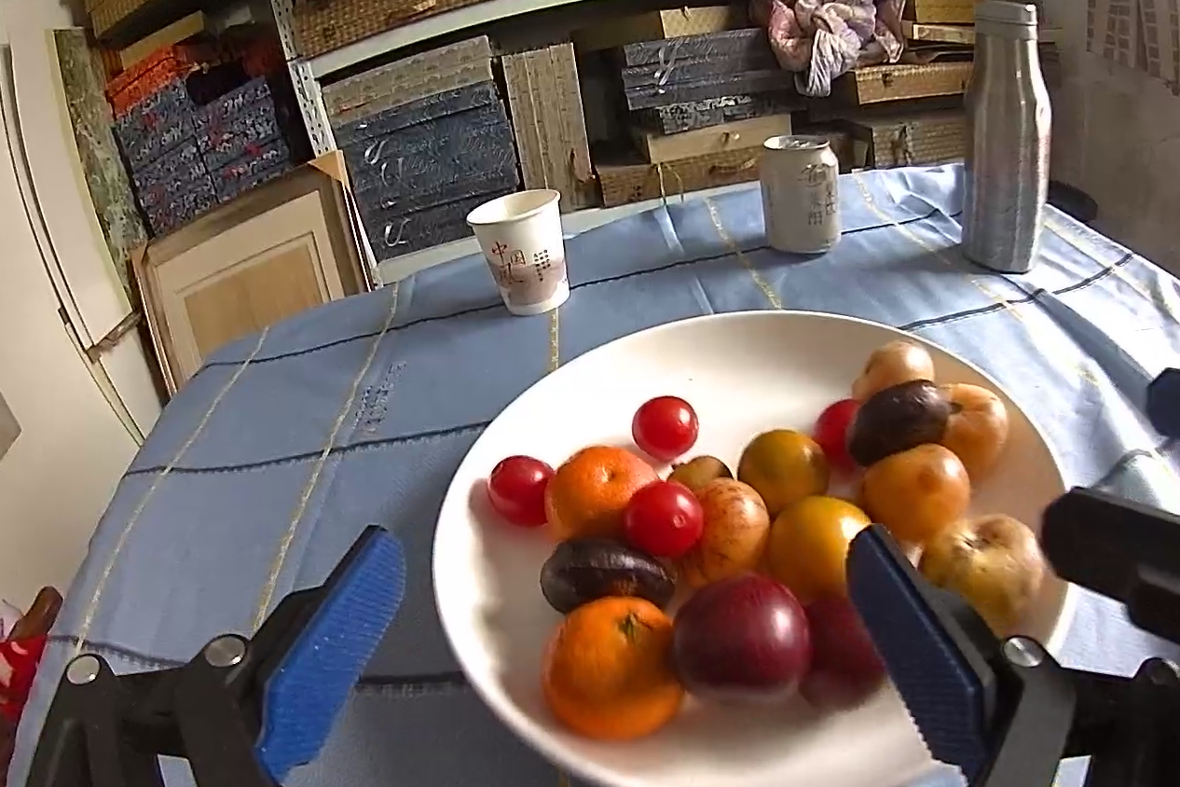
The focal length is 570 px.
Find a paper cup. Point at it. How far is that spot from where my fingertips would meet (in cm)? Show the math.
Where the fingertips would meet: at (622, 526), depth ≈ 13.1 cm
Paper cup: at (520, 260), depth ≈ 41.3 cm
Forward = object depth − fingertip depth = 41.3 − 13.1 = 28.2 cm
Right of the fingertips ≈ -7.6 cm
Down from the fingertips ≈ -12.1 cm
Straight-line distance = √(forward² + right² + down²) = √(28.2² + (-7.6)² + (-12.1)²) = 31.6 cm
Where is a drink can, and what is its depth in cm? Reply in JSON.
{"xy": [801, 195], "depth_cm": 41.3}
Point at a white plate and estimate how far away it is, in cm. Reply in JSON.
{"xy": [725, 369], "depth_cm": 30.8}
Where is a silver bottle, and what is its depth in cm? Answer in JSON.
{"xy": [1005, 134], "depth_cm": 32.3}
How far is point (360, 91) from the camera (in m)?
1.065
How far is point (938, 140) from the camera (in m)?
1.182
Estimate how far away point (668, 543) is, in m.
0.183
